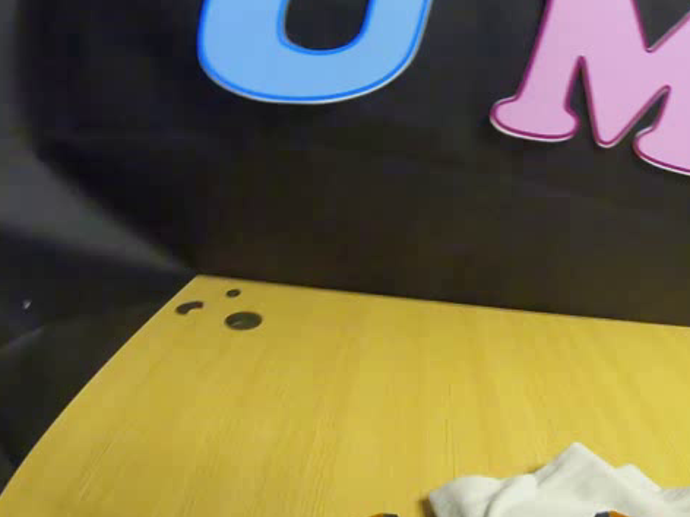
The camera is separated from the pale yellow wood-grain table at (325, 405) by 43.5 centimetres.
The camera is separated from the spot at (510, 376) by 48.6 centimetres.
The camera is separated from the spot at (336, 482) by 34.0 centimetres.
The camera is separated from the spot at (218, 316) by 60.9 centimetres.
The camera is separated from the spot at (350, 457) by 36.8 centimetres.
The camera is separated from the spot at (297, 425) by 40.7 centimetres.
